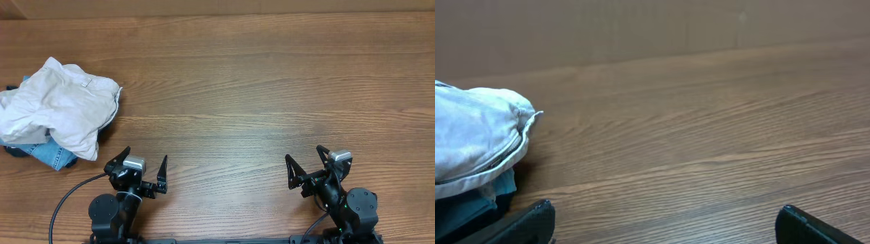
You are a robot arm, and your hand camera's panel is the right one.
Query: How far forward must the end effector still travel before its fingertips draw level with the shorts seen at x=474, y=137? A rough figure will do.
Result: Along the tool axis, the shorts seen at x=474, y=137 sits beyond the tool tip by 9 centimetres.
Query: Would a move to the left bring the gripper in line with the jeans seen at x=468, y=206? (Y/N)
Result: Y
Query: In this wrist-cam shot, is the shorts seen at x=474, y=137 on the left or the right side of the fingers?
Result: To reach the shorts seen at x=474, y=137, the hand has to go left.
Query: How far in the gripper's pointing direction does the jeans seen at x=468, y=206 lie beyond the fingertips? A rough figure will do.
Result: Ignoring sideways offset, the jeans seen at x=468, y=206 is ahead of the fingertips along the tool axis by 9 centimetres.
